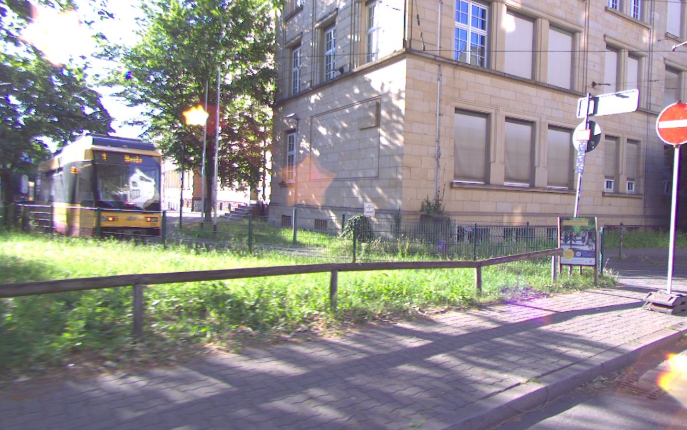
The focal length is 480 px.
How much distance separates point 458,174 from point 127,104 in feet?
51.5

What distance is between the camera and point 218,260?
9.82m

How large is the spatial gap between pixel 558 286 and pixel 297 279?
443 cm

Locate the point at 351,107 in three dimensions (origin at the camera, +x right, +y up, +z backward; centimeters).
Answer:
(31, 395, -1810)

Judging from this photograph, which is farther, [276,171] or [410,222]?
[276,171]

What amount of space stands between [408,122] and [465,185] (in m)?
3.09

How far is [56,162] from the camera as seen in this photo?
721 inches

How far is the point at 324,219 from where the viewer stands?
19.8m

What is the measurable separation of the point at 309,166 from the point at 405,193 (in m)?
7.15

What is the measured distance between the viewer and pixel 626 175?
844 inches

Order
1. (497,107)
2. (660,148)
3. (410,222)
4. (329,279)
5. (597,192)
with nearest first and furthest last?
(329,279) → (410,222) → (497,107) → (597,192) → (660,148)

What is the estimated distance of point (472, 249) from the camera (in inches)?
530

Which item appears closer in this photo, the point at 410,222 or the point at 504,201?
the point at 410,222

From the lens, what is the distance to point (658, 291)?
25.8 ft

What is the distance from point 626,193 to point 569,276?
51.0 feet

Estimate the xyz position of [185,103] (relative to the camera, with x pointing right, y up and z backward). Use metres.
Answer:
(-7.69, 5.27, -23.82)

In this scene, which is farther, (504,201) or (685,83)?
(685,83)

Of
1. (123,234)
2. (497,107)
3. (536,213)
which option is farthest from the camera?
(536,213)

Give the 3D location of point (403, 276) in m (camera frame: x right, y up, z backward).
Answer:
(0.93, -0.91, -7.30)

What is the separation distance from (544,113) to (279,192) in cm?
1292

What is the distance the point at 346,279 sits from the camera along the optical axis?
23.2 ft

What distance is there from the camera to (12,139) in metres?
33.2

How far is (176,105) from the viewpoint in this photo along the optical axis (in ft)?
87.9
